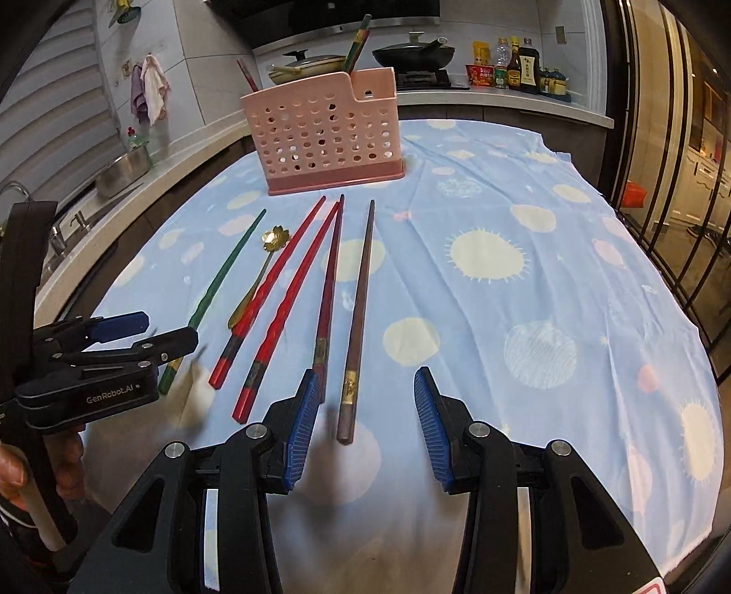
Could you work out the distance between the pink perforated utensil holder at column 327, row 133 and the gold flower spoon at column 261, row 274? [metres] About 0.187 meters apart.
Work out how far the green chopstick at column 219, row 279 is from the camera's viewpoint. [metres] Its depth is about 0.234 meters.
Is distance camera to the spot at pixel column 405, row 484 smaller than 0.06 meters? No
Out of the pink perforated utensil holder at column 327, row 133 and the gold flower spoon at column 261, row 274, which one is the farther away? The pink perforated utensil holder is deeper.
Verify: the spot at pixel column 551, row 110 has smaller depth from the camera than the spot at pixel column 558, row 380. No
